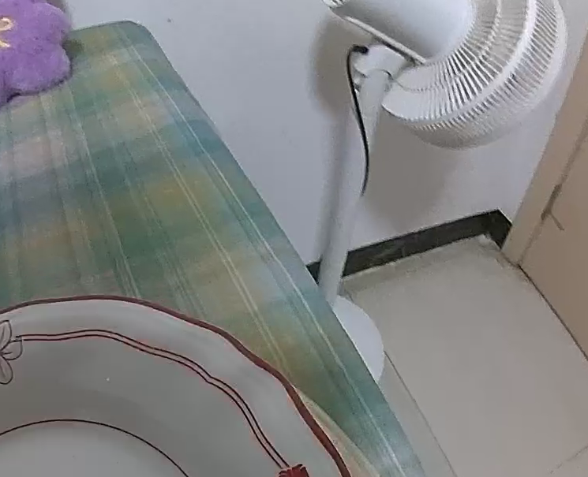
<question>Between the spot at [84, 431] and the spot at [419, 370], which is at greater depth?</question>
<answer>the spot at [419, 370]</answer>
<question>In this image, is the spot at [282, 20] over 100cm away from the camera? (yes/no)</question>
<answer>no</answer>
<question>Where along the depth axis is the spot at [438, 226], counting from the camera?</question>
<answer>121.2cm</answer>
